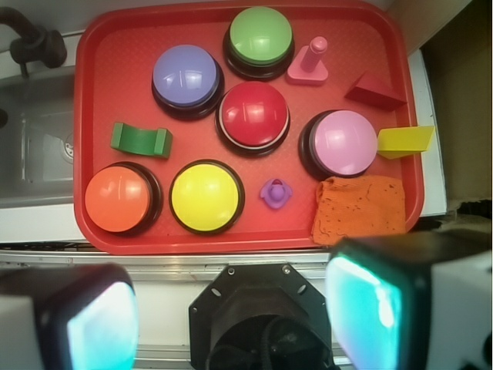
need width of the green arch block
about 0.03 meters
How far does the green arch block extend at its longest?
about 0.06 meters
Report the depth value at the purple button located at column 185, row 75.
about 0.27 meters
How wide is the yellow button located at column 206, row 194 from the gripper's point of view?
about 0.08 meters
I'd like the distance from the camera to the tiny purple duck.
about 0.28 meters
